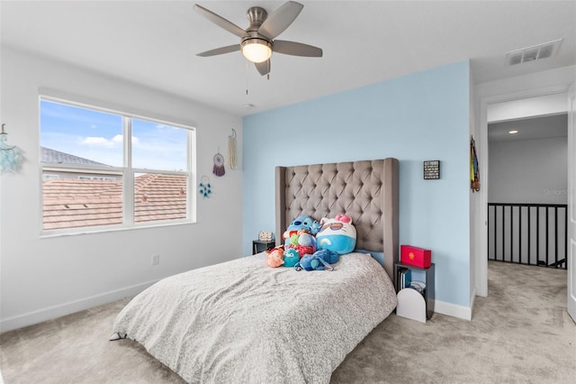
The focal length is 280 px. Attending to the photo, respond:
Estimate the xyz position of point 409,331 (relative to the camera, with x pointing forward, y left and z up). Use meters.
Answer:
(2.47, -1.06, -1.21)

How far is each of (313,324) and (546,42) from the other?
2.93 metres

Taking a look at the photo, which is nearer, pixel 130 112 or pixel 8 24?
pixel 8 24

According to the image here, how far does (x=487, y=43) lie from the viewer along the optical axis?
2.39 m

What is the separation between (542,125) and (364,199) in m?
4.09

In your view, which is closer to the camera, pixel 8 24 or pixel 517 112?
pixel 8 24

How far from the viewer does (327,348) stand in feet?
5.65

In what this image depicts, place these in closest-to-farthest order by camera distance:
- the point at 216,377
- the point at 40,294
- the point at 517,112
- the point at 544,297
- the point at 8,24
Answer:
1. the point at 216,377
2. the point at 8,24
3. the point at 40,294
4. the point at 544,297
5. the point at 517,112

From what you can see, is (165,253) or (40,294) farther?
(165,253)

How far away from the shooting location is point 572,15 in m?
2.01

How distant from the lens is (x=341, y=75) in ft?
9.95

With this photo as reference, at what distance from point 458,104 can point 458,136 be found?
31 centimetres

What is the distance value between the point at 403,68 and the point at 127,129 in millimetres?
3143

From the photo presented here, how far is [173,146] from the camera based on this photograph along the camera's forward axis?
387 centimetres

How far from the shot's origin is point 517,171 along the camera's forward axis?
19.6 ft

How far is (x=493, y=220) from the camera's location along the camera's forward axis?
5523mm

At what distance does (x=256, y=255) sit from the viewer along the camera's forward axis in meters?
3.09

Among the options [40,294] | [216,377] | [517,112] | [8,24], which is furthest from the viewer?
[517,112]

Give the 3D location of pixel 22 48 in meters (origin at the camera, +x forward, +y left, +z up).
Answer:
(2.47, 2.32, 1.25)

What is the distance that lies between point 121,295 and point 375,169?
3157 millimetres

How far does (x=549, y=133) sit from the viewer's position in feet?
17.8

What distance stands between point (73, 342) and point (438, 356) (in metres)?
2.85

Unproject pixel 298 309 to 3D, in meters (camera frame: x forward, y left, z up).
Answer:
(1.73, -0.06, -0.71)
